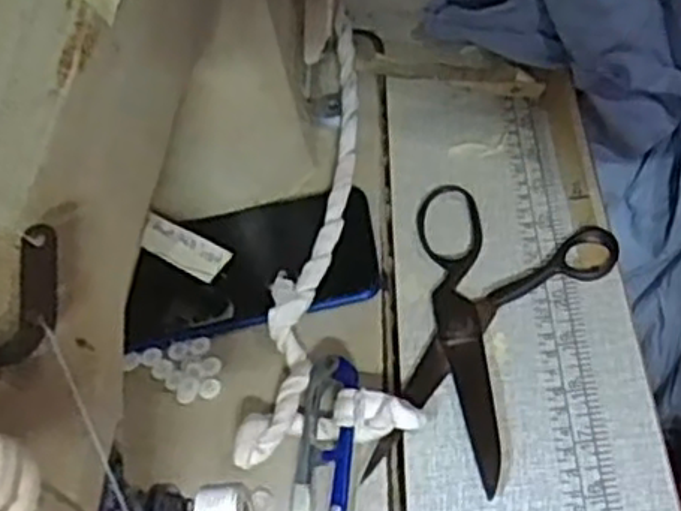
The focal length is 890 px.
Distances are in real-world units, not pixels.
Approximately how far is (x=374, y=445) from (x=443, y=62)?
0.262m

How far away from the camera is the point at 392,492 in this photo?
389 mm

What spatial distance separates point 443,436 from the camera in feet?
1.293

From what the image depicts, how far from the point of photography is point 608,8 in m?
0.514

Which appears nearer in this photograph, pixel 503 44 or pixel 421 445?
pixel 421 445

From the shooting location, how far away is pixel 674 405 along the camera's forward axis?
0.613m

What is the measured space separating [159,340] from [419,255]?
13.4cm

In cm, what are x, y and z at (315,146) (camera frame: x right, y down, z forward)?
(-1.3, -6.3, 52.2)

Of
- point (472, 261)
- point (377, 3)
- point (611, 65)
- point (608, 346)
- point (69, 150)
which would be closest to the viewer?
point (69, 150)

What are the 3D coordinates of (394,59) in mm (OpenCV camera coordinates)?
(35, -123, 561)

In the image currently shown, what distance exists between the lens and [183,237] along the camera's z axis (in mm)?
491

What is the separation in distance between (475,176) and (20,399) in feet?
1.047

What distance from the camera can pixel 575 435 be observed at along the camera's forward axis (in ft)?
1.245

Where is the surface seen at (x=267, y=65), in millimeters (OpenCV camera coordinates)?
(-35, -97, 467)

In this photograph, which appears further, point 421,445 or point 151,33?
point 421,445

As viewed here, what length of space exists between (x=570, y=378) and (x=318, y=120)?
0.225 metres

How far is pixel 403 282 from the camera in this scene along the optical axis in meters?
0.454

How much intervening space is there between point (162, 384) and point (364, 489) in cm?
11.8

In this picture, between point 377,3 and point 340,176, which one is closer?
point 340,176

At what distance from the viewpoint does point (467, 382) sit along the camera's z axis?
1.303 feet

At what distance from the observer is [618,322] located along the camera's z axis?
41.1 cm

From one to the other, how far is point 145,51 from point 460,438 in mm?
206

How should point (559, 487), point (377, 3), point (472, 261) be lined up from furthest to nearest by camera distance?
1. point (377, 3)
2. point (472, 261)
3. point (559, 487)
